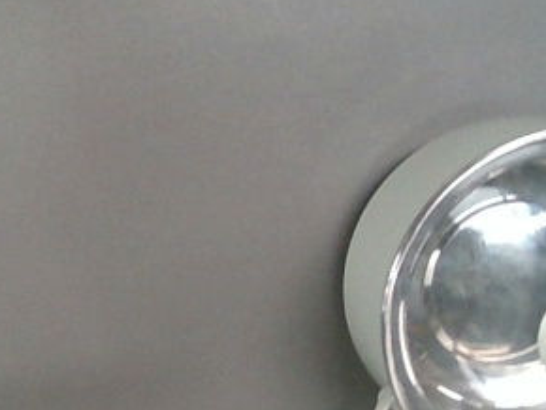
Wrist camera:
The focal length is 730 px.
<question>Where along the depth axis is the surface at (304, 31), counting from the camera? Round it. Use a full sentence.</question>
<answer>The distance from the camera to the surface at (304, 31) is 58 centimetres.</answer>
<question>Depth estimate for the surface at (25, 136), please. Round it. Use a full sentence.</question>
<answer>Seen from the camera, the surface at (25, 136) lies at a depth of 56 centimetres.</answer>
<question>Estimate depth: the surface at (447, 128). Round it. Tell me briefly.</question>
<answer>The surface at (447, 128) is at a depth of 60 centimetres.</answer>
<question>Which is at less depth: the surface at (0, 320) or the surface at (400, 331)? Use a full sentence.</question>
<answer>Between the surface at (0, 320) and the surface at (400, 331), the lens is nearest to the surface at (400, 331).</answer>
